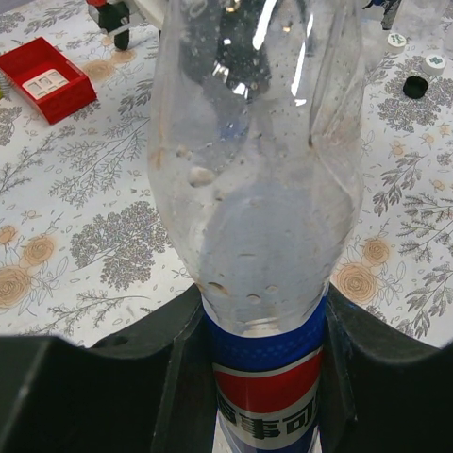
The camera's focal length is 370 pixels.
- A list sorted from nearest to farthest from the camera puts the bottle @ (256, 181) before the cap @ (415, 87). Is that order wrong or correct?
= correct
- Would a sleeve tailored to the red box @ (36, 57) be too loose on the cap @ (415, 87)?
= yes
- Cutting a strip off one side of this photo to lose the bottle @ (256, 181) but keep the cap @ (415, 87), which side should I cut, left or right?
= left
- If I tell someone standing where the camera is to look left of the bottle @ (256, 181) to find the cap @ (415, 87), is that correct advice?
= no
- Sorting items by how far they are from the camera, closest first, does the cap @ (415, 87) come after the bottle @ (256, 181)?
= yes
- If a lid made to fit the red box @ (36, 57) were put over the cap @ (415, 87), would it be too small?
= no
